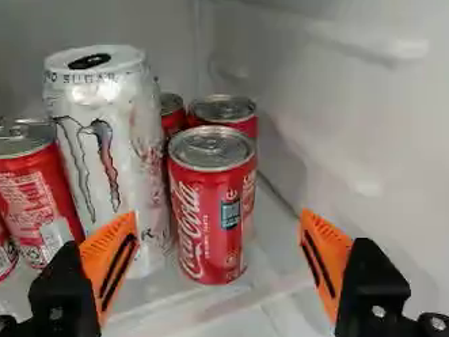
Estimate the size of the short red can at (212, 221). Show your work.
Real size ≈ 10.9 cm
Opposite edges: (212, 127), (212, 283)
Size in the image = 283 − 127 = 156 px
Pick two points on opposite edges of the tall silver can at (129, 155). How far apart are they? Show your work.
Real size ≈ 6.1 cm
Opposite edges: (66, 174), (164, 145)
Size in the image = √((164 − 66)² + (174 − 145)²) = 102 px
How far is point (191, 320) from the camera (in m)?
0.21
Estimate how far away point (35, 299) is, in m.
0.11
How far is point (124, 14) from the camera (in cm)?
37.8
